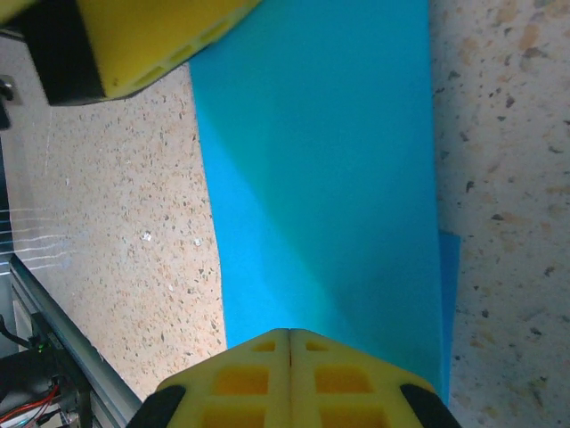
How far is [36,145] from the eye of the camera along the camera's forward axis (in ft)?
1.201

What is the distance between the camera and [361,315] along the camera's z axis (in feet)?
0.325

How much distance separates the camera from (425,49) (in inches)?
3.13

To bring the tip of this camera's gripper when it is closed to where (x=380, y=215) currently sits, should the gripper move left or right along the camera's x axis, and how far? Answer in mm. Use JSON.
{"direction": "right", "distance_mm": 23}

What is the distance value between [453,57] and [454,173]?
26 mm

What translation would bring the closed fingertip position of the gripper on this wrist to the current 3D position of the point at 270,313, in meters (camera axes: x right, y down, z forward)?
(-0.007, 0.001, 0.035)

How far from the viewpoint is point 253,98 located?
0.119m

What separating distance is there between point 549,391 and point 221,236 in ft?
0.375

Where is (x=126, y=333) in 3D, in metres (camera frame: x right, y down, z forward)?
(-0.111, 0.080, 0.241)

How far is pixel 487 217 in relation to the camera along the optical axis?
7.7 centimetres

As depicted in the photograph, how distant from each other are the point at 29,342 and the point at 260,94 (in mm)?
488

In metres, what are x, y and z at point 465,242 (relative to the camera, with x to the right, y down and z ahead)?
(0.042, 0.006, 0.081)

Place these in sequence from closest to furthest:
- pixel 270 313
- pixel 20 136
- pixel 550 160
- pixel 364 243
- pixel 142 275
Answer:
pixel 550 160
pixel 364 243
pixel 270 313
pixel 142 275
pixel 20 136

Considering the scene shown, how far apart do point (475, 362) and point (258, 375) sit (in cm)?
5.2

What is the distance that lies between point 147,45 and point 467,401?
123 millimetres

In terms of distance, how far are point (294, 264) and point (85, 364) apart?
318mm

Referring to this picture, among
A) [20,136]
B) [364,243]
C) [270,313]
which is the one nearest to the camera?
[364,243]

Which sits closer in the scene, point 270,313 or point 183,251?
point 270,313

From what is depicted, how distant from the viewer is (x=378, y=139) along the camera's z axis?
0.291 feet

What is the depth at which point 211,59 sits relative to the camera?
0.429 feet

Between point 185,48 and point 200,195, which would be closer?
point 185,48

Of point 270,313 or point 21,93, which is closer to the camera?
point 270,313

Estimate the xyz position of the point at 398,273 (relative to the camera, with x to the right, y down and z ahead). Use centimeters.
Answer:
(2.9, 1.4, 9.0)

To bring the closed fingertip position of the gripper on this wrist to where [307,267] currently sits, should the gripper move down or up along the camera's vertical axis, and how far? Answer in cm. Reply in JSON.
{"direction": "up", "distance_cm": 1.9}

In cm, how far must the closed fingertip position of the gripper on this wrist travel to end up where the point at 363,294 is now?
2.5

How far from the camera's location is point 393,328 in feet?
0.303

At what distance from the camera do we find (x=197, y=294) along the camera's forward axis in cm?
16.8
